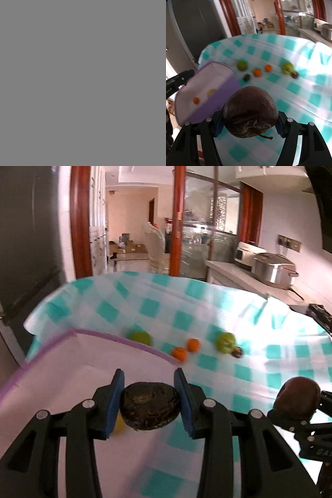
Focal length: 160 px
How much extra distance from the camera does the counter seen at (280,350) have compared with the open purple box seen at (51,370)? Roughly 6.5 in.
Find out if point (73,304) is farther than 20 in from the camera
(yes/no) No.
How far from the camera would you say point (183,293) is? Roughly 19.9 in.
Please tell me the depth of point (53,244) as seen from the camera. Roughly 29.9 in.
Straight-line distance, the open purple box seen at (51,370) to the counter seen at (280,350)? Roughly 26.1 in.
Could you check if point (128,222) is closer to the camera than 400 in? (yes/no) Yes.
